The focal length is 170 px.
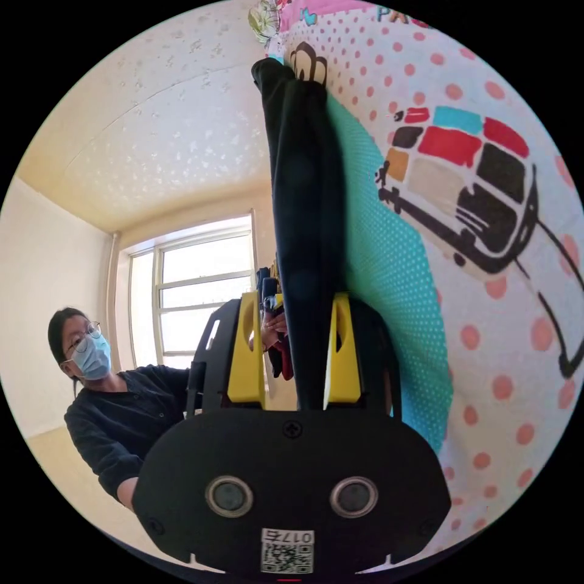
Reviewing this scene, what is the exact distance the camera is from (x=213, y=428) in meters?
0.04

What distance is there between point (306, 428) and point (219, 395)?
0.121 ft

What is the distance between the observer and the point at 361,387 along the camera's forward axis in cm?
6.2

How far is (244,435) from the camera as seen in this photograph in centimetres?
4.1

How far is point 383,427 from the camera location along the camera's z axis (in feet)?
0.14

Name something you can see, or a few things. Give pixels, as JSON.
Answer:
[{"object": "bedspread", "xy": [486, 274]}, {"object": "window", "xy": [194, 292]}, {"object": "person", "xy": [122, 401]}]

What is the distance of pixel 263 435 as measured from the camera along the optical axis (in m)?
0.04

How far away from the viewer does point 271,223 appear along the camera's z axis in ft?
5.12

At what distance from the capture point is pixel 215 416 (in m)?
0.05

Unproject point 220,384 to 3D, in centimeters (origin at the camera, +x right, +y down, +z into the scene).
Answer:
(-3.0, 3.6, 6.2)

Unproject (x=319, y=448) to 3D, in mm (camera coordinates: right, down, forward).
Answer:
(8, 45, 38)

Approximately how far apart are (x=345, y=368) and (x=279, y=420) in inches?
1.46

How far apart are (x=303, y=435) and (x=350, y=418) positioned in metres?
0.02

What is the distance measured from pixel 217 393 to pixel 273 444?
0.03 m

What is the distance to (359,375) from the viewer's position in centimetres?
6.6
